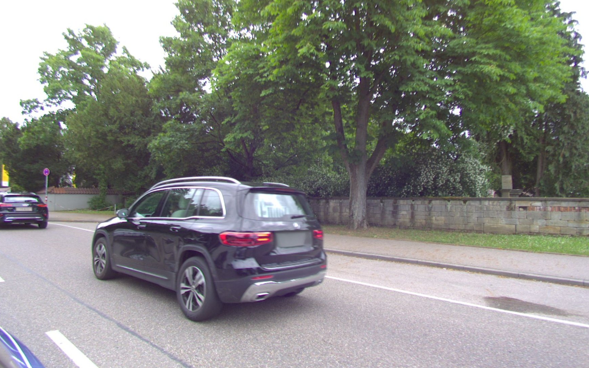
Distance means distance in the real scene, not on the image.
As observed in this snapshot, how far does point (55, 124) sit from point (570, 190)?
36807mm

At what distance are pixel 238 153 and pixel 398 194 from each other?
37.1 ft

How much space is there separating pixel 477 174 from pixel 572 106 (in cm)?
1123

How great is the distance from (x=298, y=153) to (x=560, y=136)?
50.3ft

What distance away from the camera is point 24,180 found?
2961cm

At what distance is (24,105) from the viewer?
2649 cm

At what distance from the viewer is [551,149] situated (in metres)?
23.6

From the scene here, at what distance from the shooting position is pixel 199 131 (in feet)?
54.2

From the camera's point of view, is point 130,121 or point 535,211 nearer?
point 535,211

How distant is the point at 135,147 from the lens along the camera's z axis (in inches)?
917

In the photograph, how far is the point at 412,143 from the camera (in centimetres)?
1626

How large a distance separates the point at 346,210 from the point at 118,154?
23206mm

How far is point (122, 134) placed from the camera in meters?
23.0

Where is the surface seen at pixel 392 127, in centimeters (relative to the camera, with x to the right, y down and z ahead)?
(355, -198, 1227)

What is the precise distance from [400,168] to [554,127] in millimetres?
12793

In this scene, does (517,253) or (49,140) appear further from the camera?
(49,140)

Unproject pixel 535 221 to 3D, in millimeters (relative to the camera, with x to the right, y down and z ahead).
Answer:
(8229, 1254, 11684)

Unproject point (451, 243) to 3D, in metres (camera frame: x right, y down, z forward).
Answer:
(4.75, 1.76, 10.28)

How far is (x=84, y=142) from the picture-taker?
2095 centimetres

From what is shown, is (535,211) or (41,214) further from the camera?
(41,214)

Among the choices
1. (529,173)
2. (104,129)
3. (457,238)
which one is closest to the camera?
(457,238)

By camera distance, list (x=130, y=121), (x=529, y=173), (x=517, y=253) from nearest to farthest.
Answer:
(x=517, y=253) → (x=130, y=121) → (x=529, y=173)

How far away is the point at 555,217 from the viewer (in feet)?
37.4
